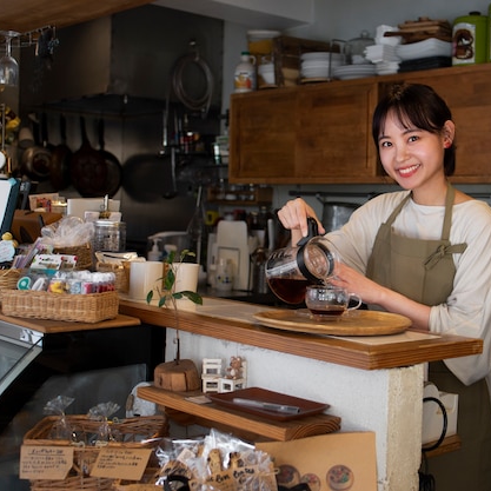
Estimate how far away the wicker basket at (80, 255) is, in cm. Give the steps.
Edge pixels: (54, 252), (92, 252)
Real span ~ 11.2 cm
Apparent span = 92 - 54 = 38 px
Focal length ~ 870 px
Depth = focal length * real span / apparent span = 870 * 11.2 / 38 = 256.4 cm
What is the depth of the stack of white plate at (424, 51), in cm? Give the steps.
Edge pixels: (396, 51), (452, 46)
Real span ~ 28.8 cm
Apparent span = sqrt((452 - 396)**2 + (51 - 46)**2) = 56 px
Depth = focal length * real span / apparent span = 870 * 28.8 / 56 = 447.4 cm
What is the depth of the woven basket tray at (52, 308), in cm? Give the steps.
Edge pixels: (1, 306), (118, 307)
Real span ~ 28.9 cm
Apparent span = sqrt((118 - 1)**2 + (307 - 306)**2) = 117 px
Depth = focal length * real span / apparent span = 870 * 28.9 / 117 = 214.9 cm
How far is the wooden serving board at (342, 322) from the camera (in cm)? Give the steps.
Edge pixels: (257, 322), (411, 322)
Real span ~ 34.3 cm
Apparent span = 411 - 257 = 154 px
Depth = focal length * real span / apparent span = 870 * 34.3 / 154 = 193.8 cm
